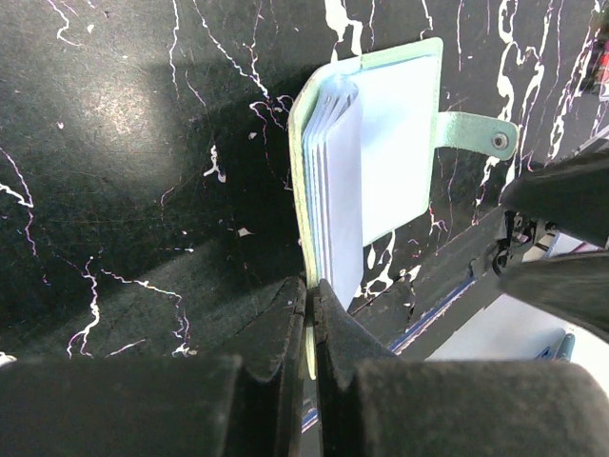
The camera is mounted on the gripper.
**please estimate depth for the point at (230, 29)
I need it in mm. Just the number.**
145

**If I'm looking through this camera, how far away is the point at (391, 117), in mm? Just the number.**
206

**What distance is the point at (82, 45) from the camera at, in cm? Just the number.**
12.0

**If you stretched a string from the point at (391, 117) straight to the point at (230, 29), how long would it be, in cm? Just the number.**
9.4

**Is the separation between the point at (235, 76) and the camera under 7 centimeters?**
no

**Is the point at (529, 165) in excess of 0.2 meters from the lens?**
yes

